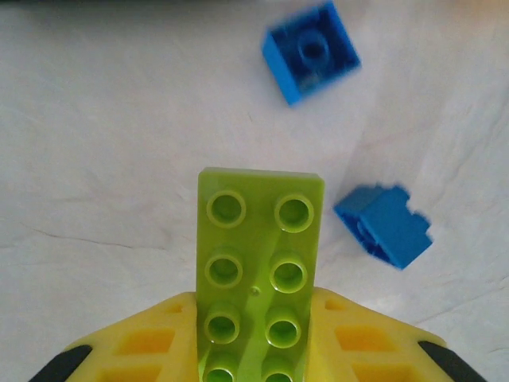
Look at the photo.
[request] Is the breadth of the blue lego at pixel (308,51) smaller than 8.3 cm? True or false?
[reply] True
[request] distance camera the blue lego at pixel (308,51)
No need to be exact. Use a full sentence.
[reply] Along the camera's viewing axis, the blue lego at pixel (308,51) is 13 cm out.
[request] Not the pixel distance, the real one: how far is the blue lego at pixel (308,51) from the long lime green plastic brick at pixel (258,216)? No need to be exact. Reply in plain English.
[reply] Straight-line distance, the blue lego at pixel (308,51) to the long lime green plastic brick at pixel (258,216): 9 cm.
